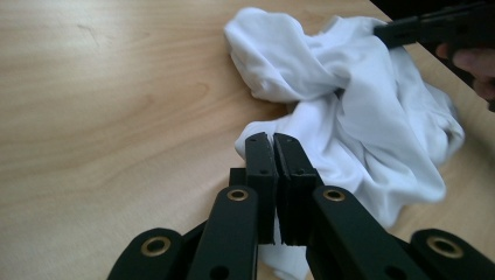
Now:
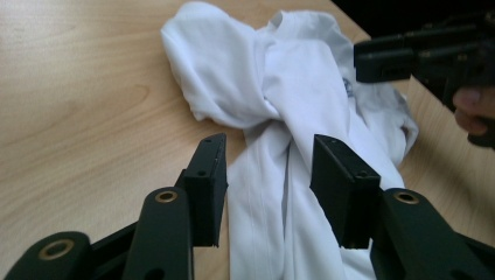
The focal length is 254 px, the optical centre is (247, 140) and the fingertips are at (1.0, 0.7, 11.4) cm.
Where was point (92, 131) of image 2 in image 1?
[164, 120]
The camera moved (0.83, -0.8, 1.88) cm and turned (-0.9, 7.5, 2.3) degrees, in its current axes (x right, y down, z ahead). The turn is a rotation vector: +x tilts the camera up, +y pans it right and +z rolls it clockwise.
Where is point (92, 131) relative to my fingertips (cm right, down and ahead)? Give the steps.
Match in image 1: (164, 120)
Lens distortion: small
With the camera's turn undone = (164, 120) rotated by (0.9, -7.5, -2.3) degrees = (124, 119)
Shift in x = 124 - 92 = 32 px
Pixels from centre = 124 - 247 = -123 px
Depth = (focal length * move right - pixels from centre * move ahead) / shift = (254 * 0.83 - (-123) * 1.88) / 32 = (210.82 - (-231.24)) / 32 = 442.06 / 32 = 13.8 cm
Right of the camera = (x - centre x) * depth / focal length = (92 - 247) * 13.8 / 254 = -8.4 cm
Down from the camera = (y - centre y) * depth / focal length = (131 - 140) * 13.8 / 254 = -0.5 cm
Offset = (right, down, depth) - fingertips = (-8.4, -0.5, 13.8) - (1.0, 0.7, 11.4) = (-9.4, -1.2, 2.4) cm
Between the fingers? no
